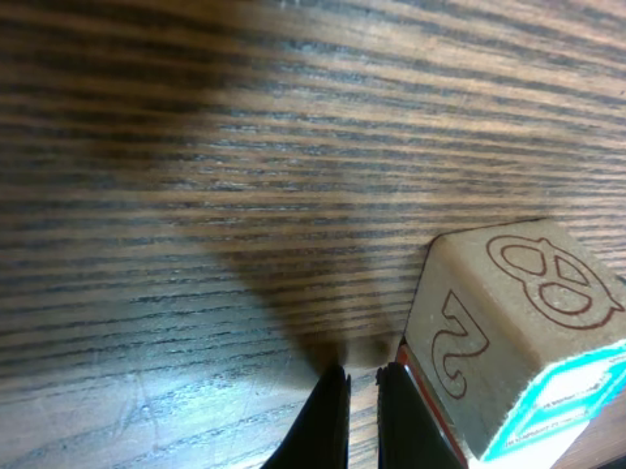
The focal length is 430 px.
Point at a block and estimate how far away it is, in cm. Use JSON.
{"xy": [534, 332], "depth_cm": 6.4}
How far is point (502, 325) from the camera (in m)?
0.07
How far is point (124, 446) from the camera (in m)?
0.08
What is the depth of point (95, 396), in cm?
7.2
